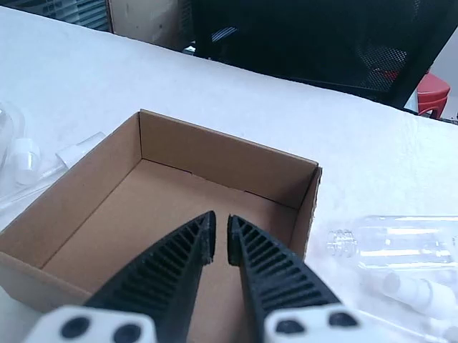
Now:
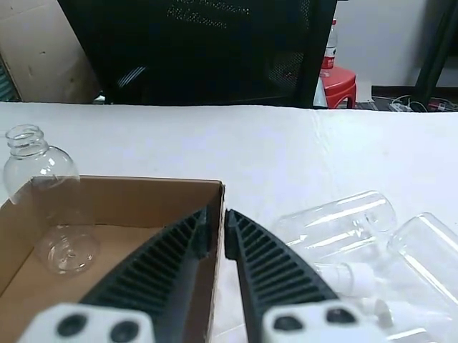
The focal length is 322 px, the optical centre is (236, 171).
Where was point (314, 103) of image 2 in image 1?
[405, 107]
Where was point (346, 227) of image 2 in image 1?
[428, 244]
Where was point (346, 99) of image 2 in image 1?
[430, 111]
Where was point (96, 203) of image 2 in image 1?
[190, 151]
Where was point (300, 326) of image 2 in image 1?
on the gripper
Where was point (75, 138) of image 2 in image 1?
[171, 84]
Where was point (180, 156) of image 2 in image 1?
[267, 127]
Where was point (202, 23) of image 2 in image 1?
out of view
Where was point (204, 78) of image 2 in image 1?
[298, 53]
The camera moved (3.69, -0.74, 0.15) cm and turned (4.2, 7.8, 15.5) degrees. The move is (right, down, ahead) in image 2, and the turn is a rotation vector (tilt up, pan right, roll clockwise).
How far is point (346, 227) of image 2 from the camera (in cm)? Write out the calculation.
In image 1: (428, 244)
Lens distortion: small
With the camera's turn undone = (428, 244) rotated by (-4.2, -7.8, -15.5) degrees = (390, 217)
Shift in x = 390 − 346 = 44 px
Pixels from centre = 390 − 236 = 154 px
Depth = (focal length × move right − pixels from centre × move ahead) / shift = (322 × 3.69 − 154 × 0.15) / 44 = (1188.18 − 23.1) / 44 = 1165.08 / 44 = 26.5 cm
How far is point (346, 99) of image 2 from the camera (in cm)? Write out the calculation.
In image 1: (430, 111)
Lens distortion: small
With the camera's turn undone = (430, 111) rotated by (-4.2, -7.8, -15.5) degrees = (355, 98)
Shift in x = 355 − 346 = 9 px, too small to triangulate
Estimated depth ≈ 146.8 cm
